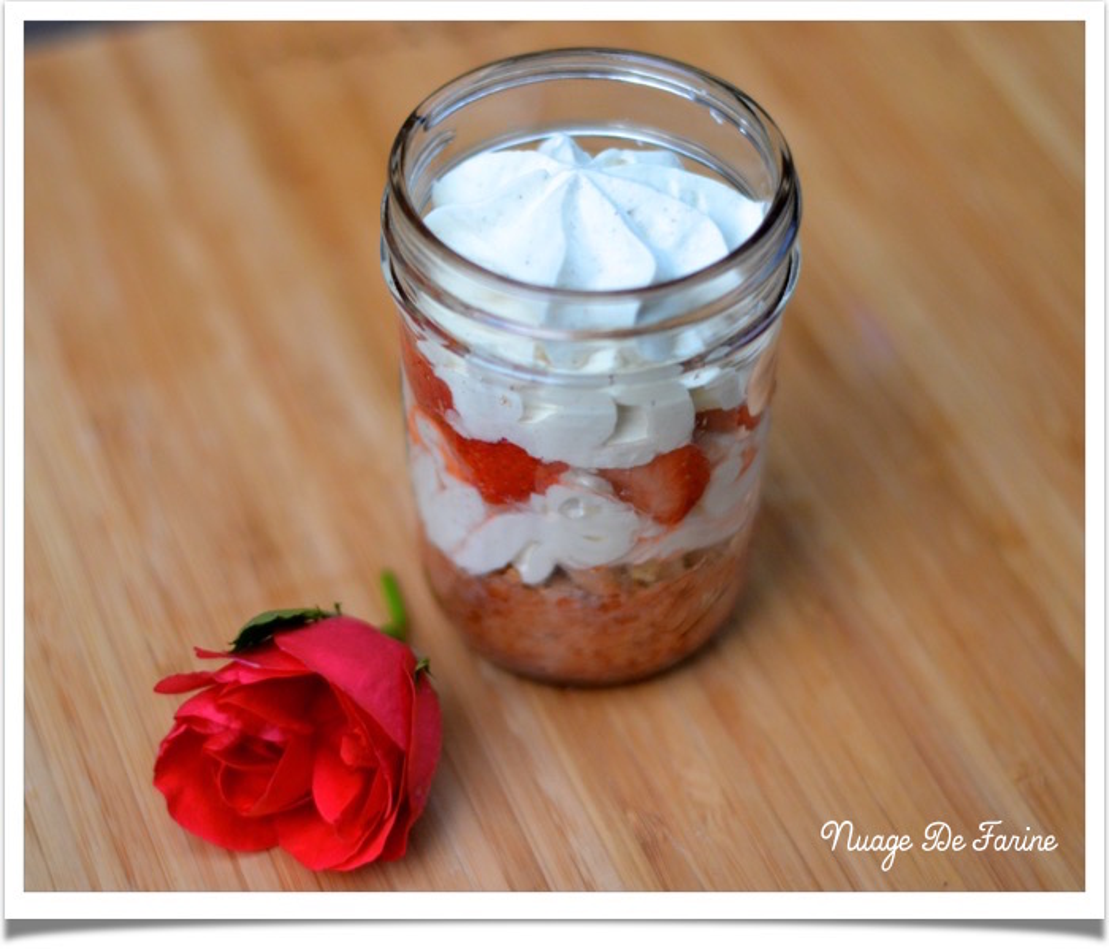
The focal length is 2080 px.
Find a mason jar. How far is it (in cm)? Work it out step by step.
Pixel: (591, 377)
Endpoints: (582, 682), (596, 49)
Span in the image = sqrt((596 - 582)**2 + (682 - 49)**2) = 633 px
Real span ~ 11.6 cm
Distance from the camera = focal length * real span / span in the image = 2080 * 11.6 / 633 = 38.1 cm
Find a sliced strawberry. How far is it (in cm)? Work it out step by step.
Pixel: (501, 468)
Endpoints: (450, 450), (550, 485)
Span in the image = sqrt((550 - 450)**2 + (485 - 450)**2) = 106 px
Real span ~ 1.9 cm
Distance from the camera = focal length * real span / span in the image = 2080 * 1.9 / 106 = 37.3 cm
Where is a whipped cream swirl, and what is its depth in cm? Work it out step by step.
Pixel: (586, 214)
Endpoints: (431, 211), (758, 224)
Span in the image = sqrt((758 - 431)**2 + (224 - 211)**2) = 327 px
Real span ~ 5.8 cm
Distance from the camera = focal length * real span / span in the image = 2080 * 5.8 / 327 = 36.9 cm
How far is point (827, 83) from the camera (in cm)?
53.8
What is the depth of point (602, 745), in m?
0.418
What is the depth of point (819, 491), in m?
0.461
